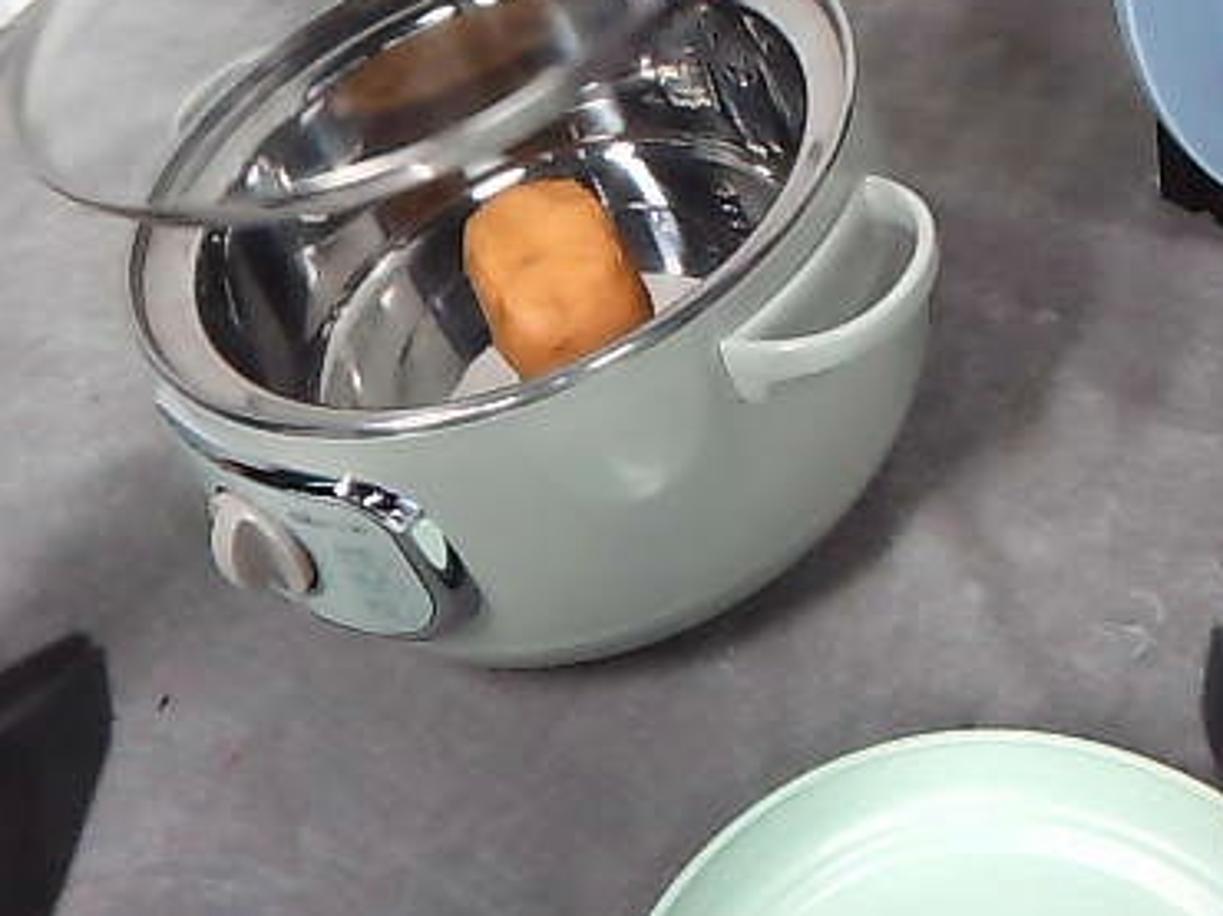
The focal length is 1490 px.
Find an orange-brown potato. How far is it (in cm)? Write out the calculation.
Position in the image: (550, 272)
Endpoints: (484, 304), (617, 237)
Span in pixels = sqrt((617 - 484)^2 + (304 - 237)^2) = 149 px
Physical span ≈ 4.8 cm
Distance = focal length * physical span / span in pixels = 1490 * 4.8 / 149 = 48.0 cm
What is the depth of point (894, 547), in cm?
48.1
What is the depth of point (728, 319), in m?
0.394
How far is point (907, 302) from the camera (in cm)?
38.9
